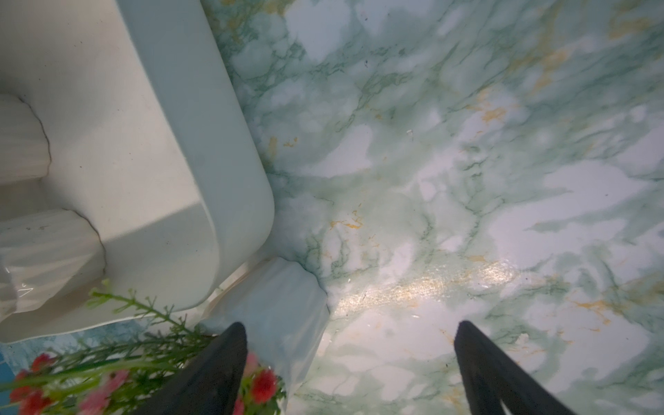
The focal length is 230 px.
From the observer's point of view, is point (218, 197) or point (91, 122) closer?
point (218, 197)

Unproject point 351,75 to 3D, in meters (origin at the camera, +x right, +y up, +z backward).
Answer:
(0.005, 0.085, -0.166)

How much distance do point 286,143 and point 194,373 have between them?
0.492ft

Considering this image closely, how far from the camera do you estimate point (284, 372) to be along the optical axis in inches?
5.83

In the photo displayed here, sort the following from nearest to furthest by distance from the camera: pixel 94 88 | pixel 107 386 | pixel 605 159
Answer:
pixel 107 386 → pixel 605 159 → pixel 94 88

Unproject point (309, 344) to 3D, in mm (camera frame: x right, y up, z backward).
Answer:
(-26, -99, -174)

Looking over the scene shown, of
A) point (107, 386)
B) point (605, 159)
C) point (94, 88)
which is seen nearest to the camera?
point (107, 386)

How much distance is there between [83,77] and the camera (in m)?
0.222

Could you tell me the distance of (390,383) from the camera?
0.709 ft

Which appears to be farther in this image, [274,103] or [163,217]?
[163,217]

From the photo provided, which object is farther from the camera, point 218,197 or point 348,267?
point 348,267

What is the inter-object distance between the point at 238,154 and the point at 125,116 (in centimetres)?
15.9

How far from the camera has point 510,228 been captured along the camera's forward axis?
0.534ft

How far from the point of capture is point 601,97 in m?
0.135

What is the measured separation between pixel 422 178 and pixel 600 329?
0.521 ft

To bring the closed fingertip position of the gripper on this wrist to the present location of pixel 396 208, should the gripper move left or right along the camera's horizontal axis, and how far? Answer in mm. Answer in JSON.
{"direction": "right", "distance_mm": 40}

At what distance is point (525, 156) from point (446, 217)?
0.198ft

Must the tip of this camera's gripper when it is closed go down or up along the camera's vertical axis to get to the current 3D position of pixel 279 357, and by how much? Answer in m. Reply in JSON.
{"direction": "down", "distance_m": 0.041}

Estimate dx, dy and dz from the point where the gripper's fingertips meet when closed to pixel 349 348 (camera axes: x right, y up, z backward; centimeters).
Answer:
(0.5, -7.7, -12.3)

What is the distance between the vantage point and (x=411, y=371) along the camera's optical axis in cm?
20.8

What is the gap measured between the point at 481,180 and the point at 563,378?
15.9cm

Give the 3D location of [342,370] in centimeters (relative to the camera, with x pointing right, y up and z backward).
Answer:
(-0.1, -15.2, -22.6)

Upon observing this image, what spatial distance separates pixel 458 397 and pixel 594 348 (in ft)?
0.351

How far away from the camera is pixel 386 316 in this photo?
0.202m

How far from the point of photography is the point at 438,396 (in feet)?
0.677

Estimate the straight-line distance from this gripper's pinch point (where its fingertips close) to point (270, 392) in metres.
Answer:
0.071

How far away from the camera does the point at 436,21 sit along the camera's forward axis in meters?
0.147
